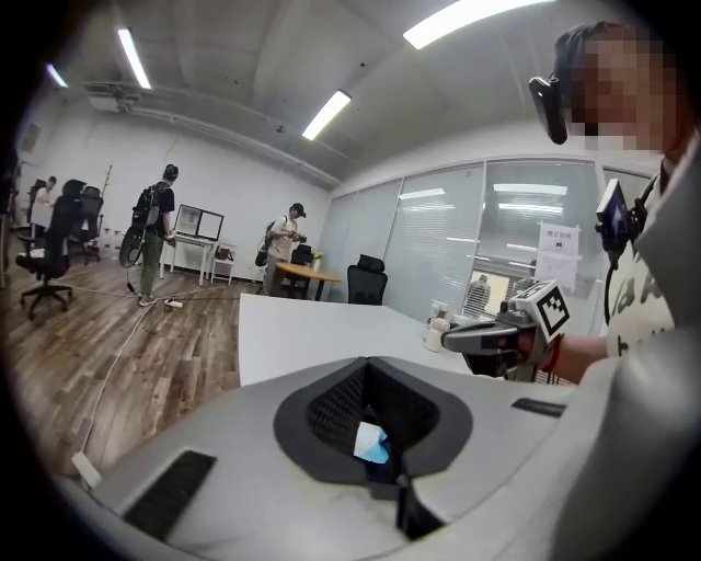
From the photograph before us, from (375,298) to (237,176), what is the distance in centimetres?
346.8

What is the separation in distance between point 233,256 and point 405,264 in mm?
3099

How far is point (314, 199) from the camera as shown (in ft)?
11.745

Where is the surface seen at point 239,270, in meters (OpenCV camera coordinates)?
(-2.471, -0.113, 2.906)

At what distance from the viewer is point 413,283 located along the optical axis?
5.554 feet

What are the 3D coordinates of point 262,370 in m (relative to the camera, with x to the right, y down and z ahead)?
(-0.201, 0.194, 0.279)

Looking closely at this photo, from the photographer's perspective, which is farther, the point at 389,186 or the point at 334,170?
the point at 334,170

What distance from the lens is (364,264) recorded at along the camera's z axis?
178.0 cm

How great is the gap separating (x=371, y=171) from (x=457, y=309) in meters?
2.649

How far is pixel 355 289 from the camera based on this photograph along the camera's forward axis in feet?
5.554

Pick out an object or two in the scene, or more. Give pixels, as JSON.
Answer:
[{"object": "paper notice", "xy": [556, 258]}]

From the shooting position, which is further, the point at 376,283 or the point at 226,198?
the point at 226,198

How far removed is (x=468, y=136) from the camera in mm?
1384

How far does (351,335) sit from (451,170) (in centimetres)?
197.7

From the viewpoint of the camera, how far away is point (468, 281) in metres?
1.266

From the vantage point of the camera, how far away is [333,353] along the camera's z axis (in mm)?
441

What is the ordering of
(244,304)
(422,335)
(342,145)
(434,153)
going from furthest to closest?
(342,145) → (434,153) → (422,335) → (244,304)

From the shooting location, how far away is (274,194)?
303.5 cm
